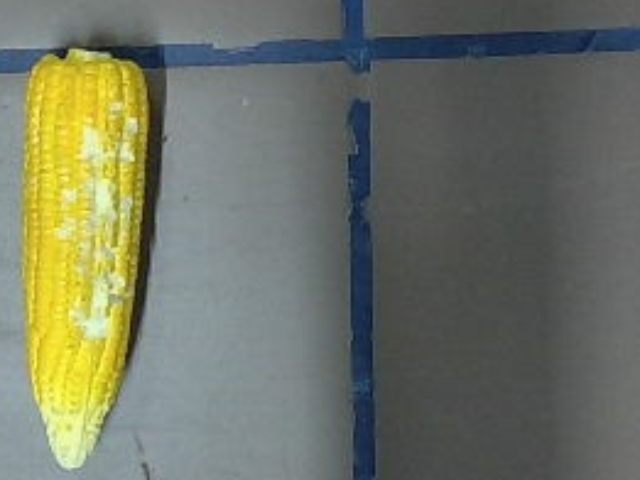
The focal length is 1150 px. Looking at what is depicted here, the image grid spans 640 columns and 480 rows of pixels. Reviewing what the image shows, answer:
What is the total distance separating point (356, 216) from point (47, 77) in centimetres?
14.8

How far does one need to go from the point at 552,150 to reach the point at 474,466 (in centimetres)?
15.2

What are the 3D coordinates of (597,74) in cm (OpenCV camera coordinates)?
(12.0, -7.2, 50.1)

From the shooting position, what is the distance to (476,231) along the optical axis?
51.6 cm

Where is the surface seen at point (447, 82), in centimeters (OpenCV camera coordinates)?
(5.5, -6.9, 49.9)

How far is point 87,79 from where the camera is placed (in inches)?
17.89

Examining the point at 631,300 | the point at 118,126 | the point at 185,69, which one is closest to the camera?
the point at 118,126

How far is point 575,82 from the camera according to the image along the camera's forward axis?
19.75 inches

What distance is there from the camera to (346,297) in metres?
0.520

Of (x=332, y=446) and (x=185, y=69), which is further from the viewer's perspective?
(x=332, y=446)

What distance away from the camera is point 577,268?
1.714 ft

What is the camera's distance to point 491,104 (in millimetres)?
502

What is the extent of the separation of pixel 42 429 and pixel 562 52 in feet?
0.947

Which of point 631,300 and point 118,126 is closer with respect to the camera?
point 118,126

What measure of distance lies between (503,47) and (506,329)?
0.419 feet

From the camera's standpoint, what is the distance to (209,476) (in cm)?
53.8

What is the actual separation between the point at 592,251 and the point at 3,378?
0.893ft

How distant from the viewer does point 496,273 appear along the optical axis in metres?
0.521

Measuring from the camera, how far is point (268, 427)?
53.3 centimetres

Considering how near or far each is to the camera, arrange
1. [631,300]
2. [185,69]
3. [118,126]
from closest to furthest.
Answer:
[118,126] < [185,69] < [631,300]

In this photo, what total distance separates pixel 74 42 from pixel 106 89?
44mm

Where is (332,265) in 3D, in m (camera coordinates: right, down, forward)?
(0.005, 0.011, 0.516)
